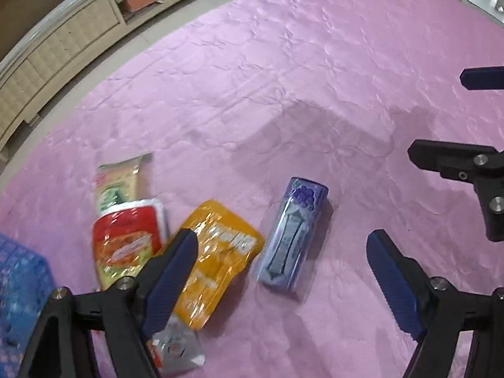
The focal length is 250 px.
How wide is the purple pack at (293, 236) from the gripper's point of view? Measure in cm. 2.8 cm
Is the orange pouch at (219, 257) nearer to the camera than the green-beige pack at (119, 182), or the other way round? The orange pouch
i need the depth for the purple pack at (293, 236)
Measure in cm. 15.7 cm
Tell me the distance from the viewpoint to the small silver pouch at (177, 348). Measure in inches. 5.2 in
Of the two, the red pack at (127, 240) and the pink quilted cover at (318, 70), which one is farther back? The pink quilted cover
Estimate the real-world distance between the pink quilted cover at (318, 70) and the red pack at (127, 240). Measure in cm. 23.9 cm
